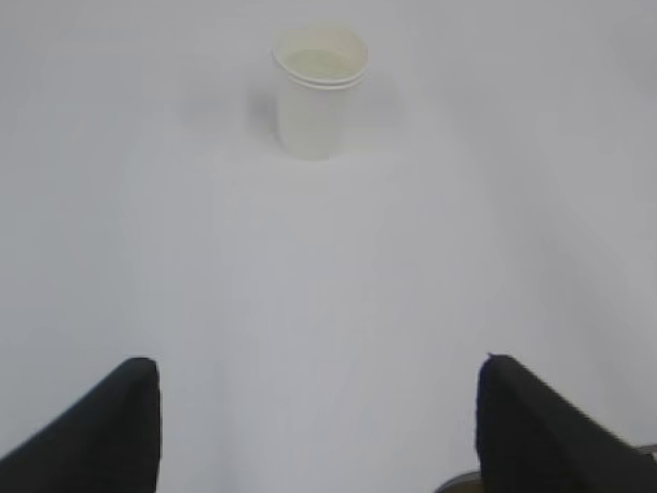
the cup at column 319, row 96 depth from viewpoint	44.6 centimeters.
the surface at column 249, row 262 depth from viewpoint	43.5 centimeters.
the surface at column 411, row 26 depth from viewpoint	63.4 centimeters.
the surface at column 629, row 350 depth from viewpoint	42.2 centimeters.
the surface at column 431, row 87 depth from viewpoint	57.6 centimeters.
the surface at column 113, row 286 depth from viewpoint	41.1 centimeters.
